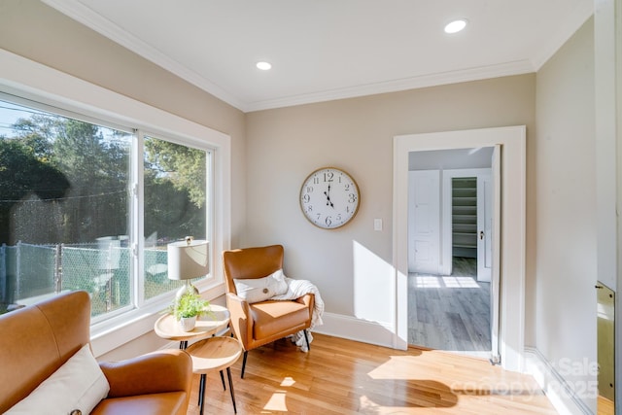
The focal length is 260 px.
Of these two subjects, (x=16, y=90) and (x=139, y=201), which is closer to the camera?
(x=16, y=90)

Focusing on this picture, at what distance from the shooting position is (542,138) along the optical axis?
2.09 meters

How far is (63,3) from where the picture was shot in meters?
1.49

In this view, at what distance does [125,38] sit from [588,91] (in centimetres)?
301

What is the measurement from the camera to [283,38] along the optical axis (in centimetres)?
187

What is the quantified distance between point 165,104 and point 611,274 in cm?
267

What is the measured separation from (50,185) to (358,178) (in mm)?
2417

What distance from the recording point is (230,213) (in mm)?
2955

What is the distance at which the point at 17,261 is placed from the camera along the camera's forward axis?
1.46 m

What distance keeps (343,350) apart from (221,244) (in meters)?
1.70

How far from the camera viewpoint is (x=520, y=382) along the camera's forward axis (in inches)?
81.8

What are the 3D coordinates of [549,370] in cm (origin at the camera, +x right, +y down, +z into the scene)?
(180, 123, 194)

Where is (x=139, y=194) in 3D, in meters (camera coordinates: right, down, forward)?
(-1.38, -0.10, 2.08)

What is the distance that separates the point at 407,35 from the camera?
1.83m

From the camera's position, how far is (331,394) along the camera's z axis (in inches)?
76.4

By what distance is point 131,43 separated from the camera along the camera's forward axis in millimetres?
1863

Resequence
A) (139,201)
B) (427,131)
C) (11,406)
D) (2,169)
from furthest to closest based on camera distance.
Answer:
1. (427,131)
2. (139,201)
3. (2,169)
4. (11,406)

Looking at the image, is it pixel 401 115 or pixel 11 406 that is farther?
pixel 401 115

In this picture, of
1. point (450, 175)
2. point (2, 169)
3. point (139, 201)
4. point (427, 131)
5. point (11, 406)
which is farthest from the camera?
point (450, 175)

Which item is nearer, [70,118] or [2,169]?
[2,169]

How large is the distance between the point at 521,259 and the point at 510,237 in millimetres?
198

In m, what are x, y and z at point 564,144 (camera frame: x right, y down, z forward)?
(1.77, -0.44, 1.80)

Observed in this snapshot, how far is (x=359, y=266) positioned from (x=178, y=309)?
67.8 inches
